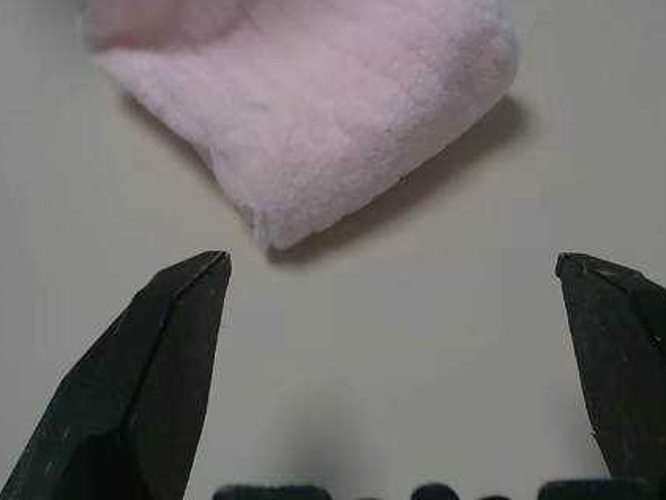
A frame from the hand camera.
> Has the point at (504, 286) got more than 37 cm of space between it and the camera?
no
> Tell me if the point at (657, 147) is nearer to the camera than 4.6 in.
no
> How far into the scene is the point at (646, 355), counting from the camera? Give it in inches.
Close to 3.5 in.
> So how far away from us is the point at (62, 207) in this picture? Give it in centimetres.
Its depth is about 22.1 cm.
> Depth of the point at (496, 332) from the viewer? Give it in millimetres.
Around 191 mm.
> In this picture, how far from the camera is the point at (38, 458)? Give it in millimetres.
I'd estimate 73 mm.
